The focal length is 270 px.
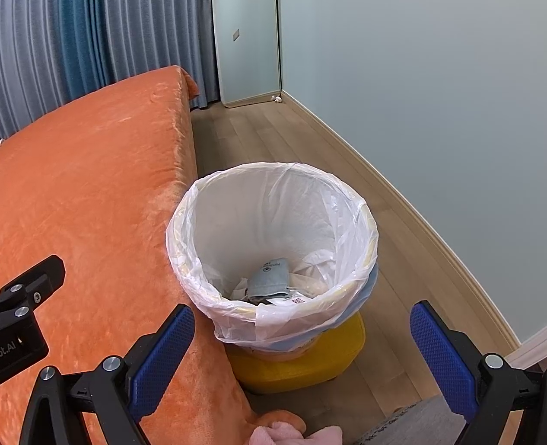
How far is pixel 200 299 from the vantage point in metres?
0.244

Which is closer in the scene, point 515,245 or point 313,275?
point 313,275

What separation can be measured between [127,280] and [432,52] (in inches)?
39.13

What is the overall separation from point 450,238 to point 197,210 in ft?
2.844

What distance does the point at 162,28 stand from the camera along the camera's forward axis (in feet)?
4.704

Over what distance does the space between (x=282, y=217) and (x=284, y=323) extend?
0.826ft

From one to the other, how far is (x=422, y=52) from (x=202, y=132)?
53.36 inches

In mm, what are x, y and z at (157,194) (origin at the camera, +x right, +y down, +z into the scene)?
(-198, -48, 424)

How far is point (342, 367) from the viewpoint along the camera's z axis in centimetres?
48.0

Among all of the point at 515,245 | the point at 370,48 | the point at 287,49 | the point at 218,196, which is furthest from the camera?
the point at 287,49

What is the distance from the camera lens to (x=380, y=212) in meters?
1.056

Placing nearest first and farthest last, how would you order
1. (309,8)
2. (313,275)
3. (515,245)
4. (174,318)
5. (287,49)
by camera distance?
(174,318)
(313,275)
(515,245)
(309,8)
(287,49)

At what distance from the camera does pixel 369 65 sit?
962mm

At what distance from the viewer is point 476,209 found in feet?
2.194

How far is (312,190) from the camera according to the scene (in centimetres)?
40.5

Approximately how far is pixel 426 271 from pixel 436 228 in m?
0.172

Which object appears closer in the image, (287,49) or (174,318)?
(174,318)

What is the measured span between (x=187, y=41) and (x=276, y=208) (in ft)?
5.986

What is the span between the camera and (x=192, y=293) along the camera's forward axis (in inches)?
9.87

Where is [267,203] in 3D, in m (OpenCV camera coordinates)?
(-0.010, -0.032, 0.440)

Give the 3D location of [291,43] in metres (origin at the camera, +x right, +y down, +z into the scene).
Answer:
(0.093, -1.264, 1.585)

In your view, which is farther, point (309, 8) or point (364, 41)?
point (309, 8)

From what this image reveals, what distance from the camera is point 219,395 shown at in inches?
9.38
